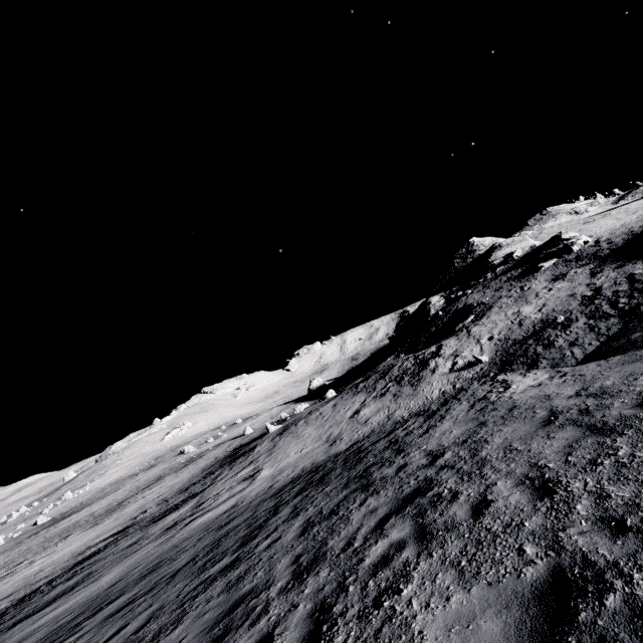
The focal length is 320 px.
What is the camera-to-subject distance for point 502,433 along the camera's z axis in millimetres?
8484

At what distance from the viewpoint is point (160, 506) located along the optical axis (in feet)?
85.9

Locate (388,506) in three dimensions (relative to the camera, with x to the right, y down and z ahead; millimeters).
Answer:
(1522, 4223, 7324)

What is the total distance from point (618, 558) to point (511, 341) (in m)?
19.4

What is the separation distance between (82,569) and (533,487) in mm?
23603

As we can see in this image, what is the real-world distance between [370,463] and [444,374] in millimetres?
11932

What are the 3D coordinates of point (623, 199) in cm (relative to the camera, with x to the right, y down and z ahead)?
(5426, -2194, 5778)

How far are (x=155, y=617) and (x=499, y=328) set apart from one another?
24568mm

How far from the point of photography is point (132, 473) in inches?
2682

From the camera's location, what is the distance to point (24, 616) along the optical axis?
14031 mm

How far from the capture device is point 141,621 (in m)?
7.85

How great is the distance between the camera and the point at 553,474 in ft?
18.2

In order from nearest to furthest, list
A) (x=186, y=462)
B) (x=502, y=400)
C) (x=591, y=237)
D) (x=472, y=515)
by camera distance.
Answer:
1. (x=472, y=515)
2. (x=502, y=400)
3. (x=591, y=237)
4. (x=186, y=462)

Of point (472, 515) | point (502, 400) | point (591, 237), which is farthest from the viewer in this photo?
point (591, 237)

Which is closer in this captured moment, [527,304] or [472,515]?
[472,515]

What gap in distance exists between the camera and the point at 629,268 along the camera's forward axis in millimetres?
20125

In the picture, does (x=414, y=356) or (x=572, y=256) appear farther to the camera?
(x=572, y=256)

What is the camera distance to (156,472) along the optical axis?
180ft

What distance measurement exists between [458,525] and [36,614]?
18568mm

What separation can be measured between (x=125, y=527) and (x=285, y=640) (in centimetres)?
2659

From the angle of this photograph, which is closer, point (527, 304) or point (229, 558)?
point (229, 558)

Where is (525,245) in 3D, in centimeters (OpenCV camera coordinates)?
(3243, -1203, 5100)

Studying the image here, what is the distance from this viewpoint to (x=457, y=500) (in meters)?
6.16
